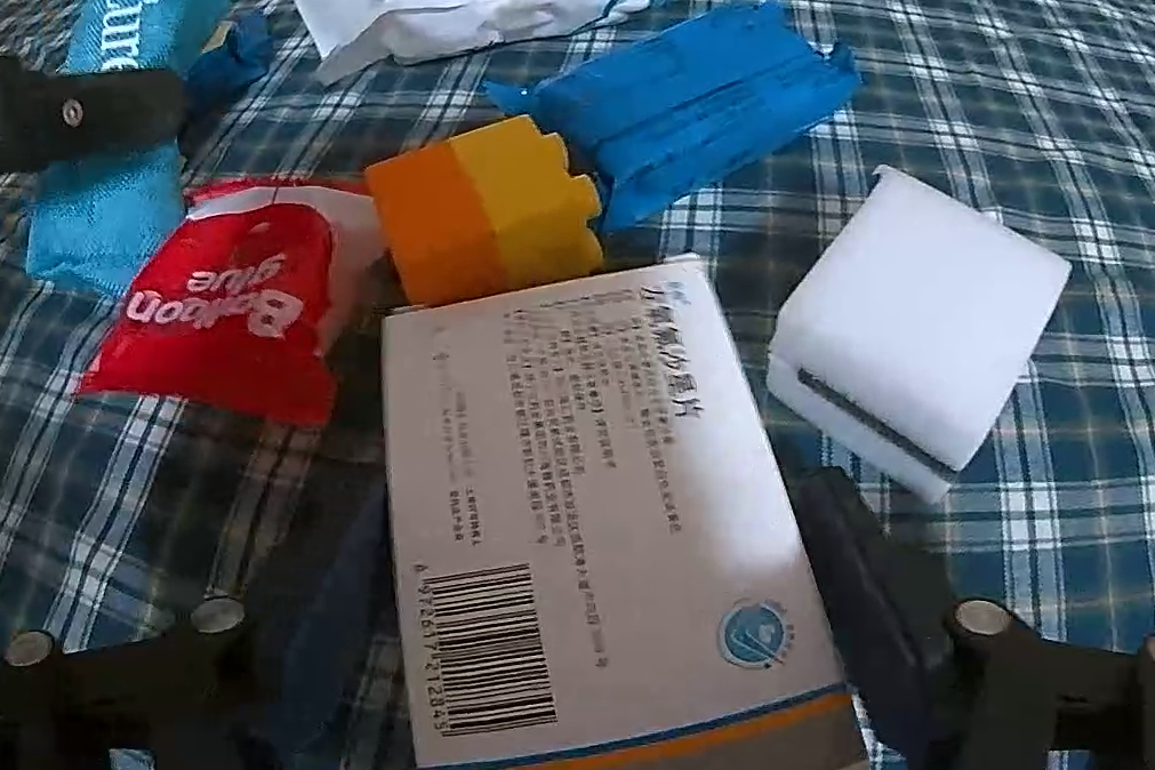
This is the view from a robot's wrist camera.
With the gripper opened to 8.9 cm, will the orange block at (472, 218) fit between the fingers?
Yes
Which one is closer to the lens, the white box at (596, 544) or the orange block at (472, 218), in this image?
The white box
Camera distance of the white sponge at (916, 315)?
11.6 cm
